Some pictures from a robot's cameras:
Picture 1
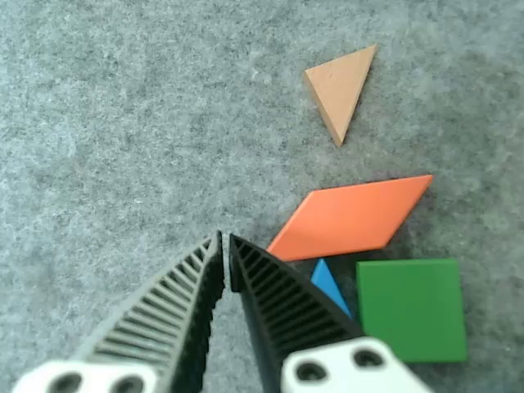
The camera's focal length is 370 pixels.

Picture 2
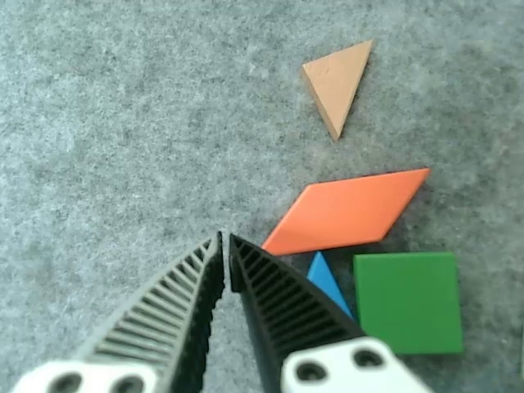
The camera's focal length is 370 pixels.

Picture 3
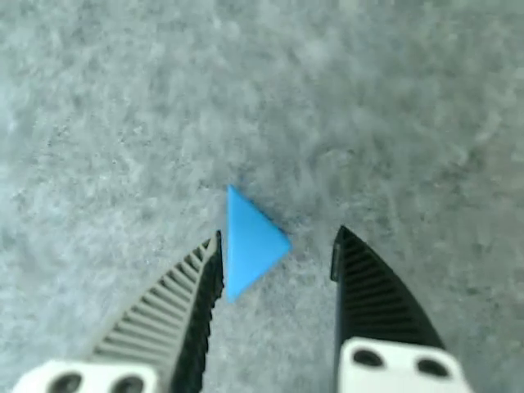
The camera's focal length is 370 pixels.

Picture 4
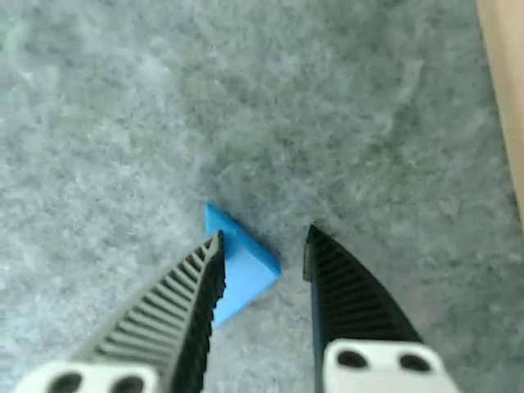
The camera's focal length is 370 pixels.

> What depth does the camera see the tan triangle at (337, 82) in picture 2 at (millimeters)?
around 159 mm
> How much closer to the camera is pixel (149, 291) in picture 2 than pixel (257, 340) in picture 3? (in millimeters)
61 mm
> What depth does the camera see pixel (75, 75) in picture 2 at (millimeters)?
around 169 mm
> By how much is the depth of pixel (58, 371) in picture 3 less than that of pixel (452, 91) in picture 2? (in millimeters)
85 mm
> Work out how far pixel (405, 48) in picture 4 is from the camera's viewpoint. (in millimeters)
around 97 mm
